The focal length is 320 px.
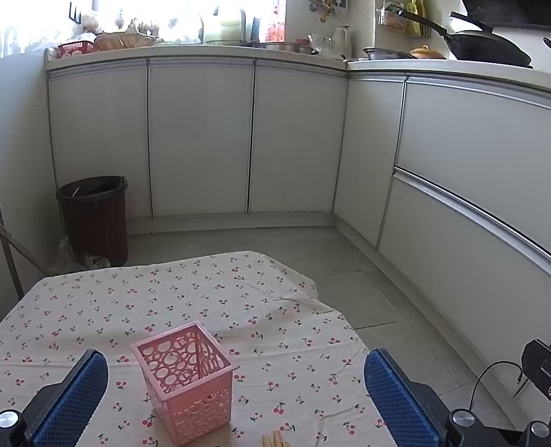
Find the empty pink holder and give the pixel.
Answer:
(185,381)

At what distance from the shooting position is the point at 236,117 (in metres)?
1.194

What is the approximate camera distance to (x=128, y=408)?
29.1 centimetres

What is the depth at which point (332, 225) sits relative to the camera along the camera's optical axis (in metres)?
1.535

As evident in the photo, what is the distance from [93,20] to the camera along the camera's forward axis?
123.2 cm

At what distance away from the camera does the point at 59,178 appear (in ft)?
3.444

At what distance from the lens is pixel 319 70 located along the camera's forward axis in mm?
1210

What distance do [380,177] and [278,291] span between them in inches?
29.61

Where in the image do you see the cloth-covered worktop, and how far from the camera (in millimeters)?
(135, 299), 473 millimeters

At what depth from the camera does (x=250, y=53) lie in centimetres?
110.0

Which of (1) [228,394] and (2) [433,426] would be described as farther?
(1) [228,394]

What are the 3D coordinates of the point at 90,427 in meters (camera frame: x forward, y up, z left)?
(0.254, -0.224, 0.202)

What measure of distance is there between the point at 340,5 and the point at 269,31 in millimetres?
484

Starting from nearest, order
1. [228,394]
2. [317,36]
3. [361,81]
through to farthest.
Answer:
[228,394], [361,81], [317,36]

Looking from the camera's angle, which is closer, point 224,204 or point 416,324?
point 416,324

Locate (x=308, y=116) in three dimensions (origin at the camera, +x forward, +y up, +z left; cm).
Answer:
(127.7, 45.0, -14.6)

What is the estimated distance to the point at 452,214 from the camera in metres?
0.789

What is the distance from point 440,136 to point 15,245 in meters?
1.103

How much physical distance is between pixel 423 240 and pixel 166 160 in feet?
3.146
